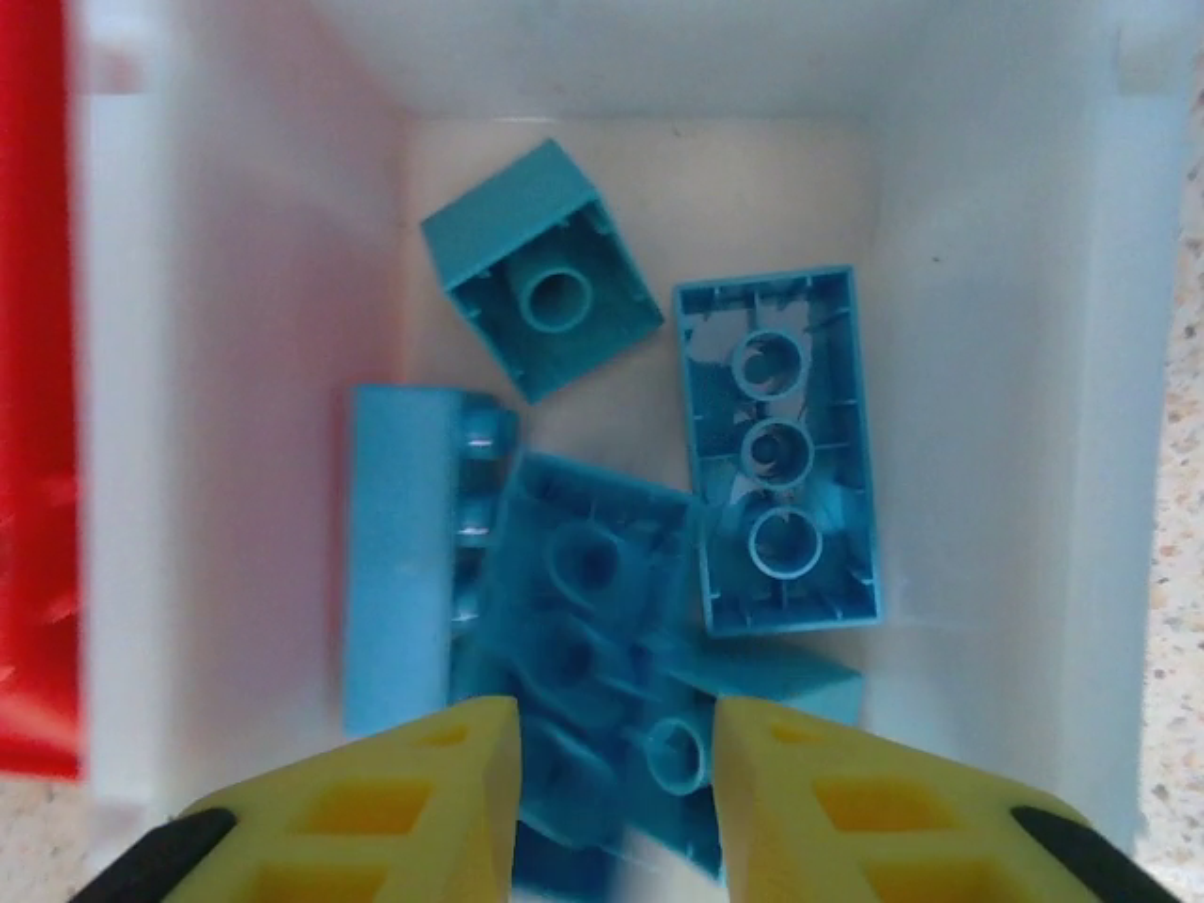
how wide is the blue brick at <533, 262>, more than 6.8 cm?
No
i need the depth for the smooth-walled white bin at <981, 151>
Approximately 9.9 cm.
